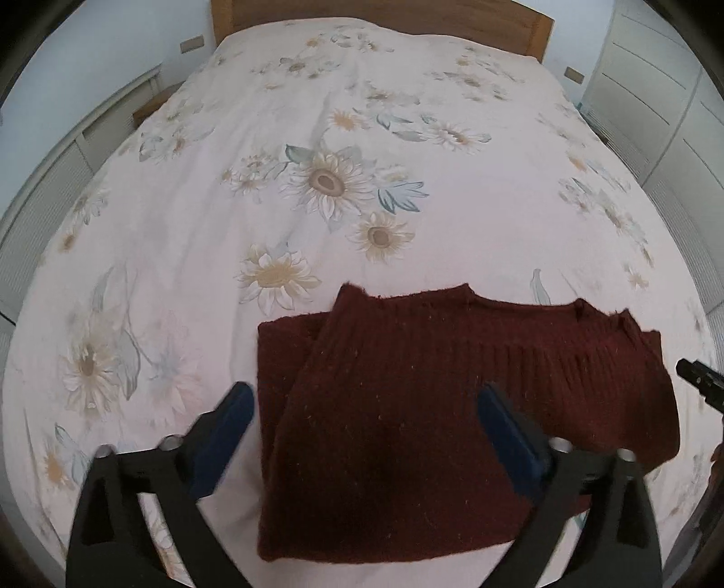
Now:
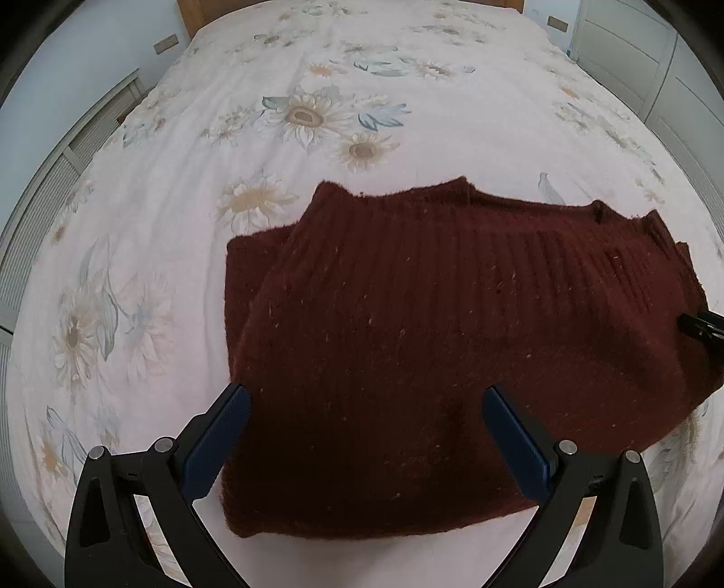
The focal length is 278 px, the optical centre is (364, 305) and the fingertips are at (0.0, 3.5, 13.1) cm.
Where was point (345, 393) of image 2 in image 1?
[360, 465]
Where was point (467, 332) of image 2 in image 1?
[452, 428]
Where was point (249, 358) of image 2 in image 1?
[287, 442]
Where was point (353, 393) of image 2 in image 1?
[366, 465]
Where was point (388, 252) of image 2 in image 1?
[399, 358]
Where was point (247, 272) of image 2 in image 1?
[280, 363]
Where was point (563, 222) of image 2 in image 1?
[545, 325]
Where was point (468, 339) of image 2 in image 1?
[452, 430]
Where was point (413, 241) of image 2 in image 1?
[419, 348]
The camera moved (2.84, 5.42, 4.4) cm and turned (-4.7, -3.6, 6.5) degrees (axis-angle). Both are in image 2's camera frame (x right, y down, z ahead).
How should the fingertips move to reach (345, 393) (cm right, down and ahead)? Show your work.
Same point in image 1: (360, 465)
Lens distortion: significant, but it mostly cancels in the depth
With the camera's turn undone = (360, 465) rotated by (4.7, 3.6, -6.5) degrees = (393, 435)
Shift in x = 393 - 345 = 48 px
Pixels from centre = 393 - 364 = 29 px
Depth = (focal length * move right - pixels from centre * move ahead) / shift = (278 * 2.84 - 29 * 4.4) / 48 = (789.52 - 127.6) / 48 = 661.92 / 48 = 13.8 cm
Right of the camera = (x - centre x) * depth / focal length = (345 - 364) * 13.8 / 278 = -0.9 cm
Down from the camera = (y - centre y) * depth / focal length = (393 - 305) * 13.8 / 278 = 4.4 cm
From the fingertips = (right, down, depth) - fingertips = (-0.9, 4.4, 13.8) - (0.0, 3.5, 13.1) = (-0.9, 0.9, 0.7) cm
Between the fingers? maybe
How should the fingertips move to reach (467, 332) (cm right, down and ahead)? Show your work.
Same point in image 1: (452, 428)
Lens distortion: too large to triangulate
Depth ~ 15.0 cm
Right of the camera ~ 5.8 cm
Down from the camera ~ 1.5 cm
From the fingertips = (right, down, depth) - fingertips = (5.8, 1.5, 15.0) - (0.0, 3.5, 13.1) = (5.8, -2.0, 1.9) cm
Between the fingers? no
